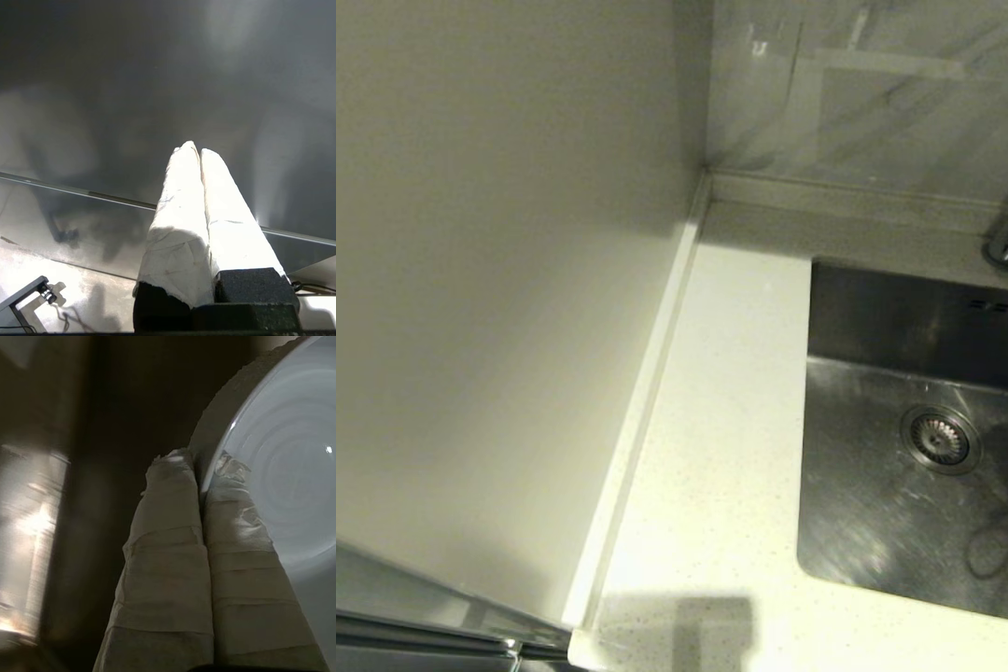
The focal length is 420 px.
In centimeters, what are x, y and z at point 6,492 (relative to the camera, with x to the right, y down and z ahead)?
(-14.7, -1.0, 37.1)

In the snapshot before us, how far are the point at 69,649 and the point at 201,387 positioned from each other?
0.832 feet

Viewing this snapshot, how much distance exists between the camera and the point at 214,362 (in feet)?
0.884

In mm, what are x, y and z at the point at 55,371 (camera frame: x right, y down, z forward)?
(-107, -126, 386)

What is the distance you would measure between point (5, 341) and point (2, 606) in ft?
0.786

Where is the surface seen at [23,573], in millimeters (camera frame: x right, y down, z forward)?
(-137, 66, 392)

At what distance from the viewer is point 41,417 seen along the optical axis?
38.4cm

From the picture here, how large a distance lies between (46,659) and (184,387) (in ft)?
0.891

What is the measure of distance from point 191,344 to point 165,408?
0.155 ft

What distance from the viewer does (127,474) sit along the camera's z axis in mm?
329

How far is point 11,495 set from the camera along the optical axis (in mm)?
374

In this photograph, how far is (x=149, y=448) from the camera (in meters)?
0.308

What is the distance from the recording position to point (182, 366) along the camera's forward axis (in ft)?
0.940

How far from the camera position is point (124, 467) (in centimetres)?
33.2

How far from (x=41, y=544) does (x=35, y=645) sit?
3.74 inches

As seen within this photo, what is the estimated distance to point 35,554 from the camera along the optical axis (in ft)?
1.299

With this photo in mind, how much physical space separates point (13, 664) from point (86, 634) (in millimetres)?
77

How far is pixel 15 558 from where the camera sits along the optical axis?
38.5cm
